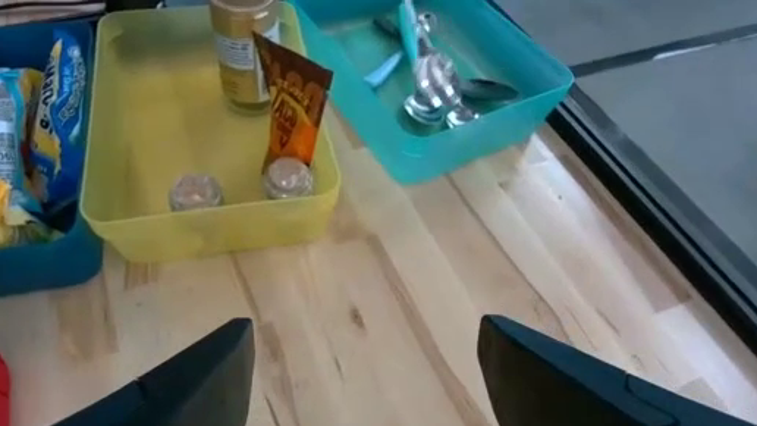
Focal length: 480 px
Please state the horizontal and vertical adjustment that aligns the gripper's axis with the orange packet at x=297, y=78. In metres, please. To center the orange packet at x=297, y=78 on the tool axis, the gripper moves 0.037 metres to the left and 0.057 metres up.
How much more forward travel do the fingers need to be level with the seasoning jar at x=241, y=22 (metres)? About 0.340 metres, forward only.
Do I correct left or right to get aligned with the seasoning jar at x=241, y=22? It's left for the seasoning jar at x=241, y=22.
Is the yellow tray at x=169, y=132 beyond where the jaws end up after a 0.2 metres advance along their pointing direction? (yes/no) Yes
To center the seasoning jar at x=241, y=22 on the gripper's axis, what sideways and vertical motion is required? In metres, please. Move the gripper 0.086 metres to the left and 0.101 metres up.
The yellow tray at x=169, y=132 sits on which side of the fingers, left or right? It's left for the yellow tray at x=169, y=132.
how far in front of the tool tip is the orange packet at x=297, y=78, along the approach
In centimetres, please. Around 27.9 centimetres forward.
